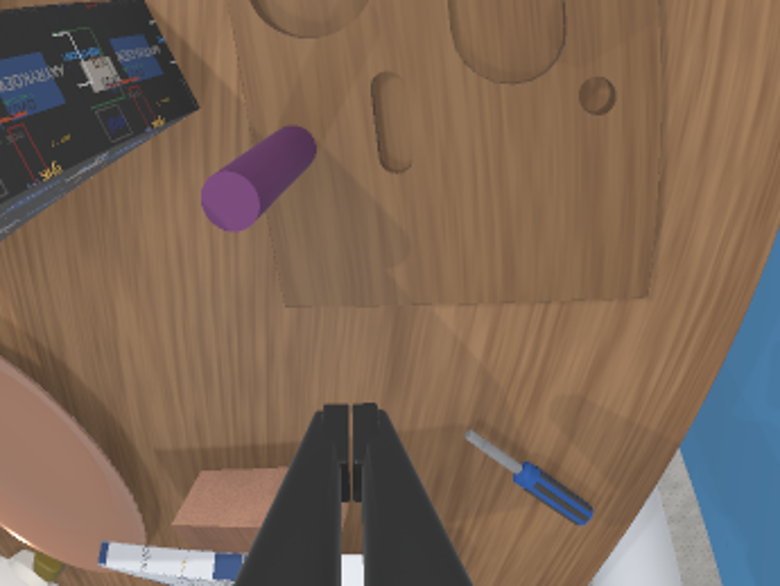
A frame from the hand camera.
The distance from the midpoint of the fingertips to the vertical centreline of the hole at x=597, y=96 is 4 inches.
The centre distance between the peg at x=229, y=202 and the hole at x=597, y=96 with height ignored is 5 inches.
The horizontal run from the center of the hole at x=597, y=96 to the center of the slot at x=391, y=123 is 3 inches.
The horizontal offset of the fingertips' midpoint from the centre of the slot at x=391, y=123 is 2 inches.
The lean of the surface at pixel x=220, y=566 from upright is 27 deg.
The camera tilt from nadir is 30 deg.
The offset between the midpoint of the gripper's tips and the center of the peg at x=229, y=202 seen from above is 2 inches.
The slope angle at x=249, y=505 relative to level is 90 deg.
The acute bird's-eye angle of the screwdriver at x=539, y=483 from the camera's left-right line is 39 deg.
